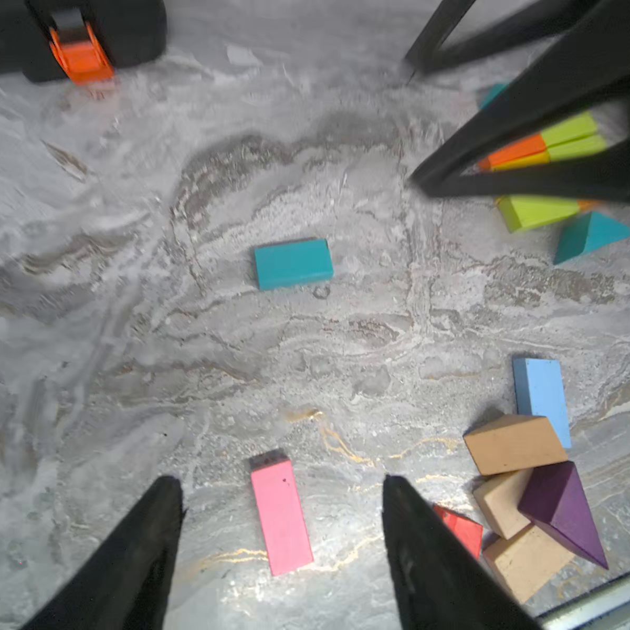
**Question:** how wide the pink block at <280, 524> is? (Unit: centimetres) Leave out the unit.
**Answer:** 2.9

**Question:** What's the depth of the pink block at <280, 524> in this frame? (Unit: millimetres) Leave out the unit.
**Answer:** 235

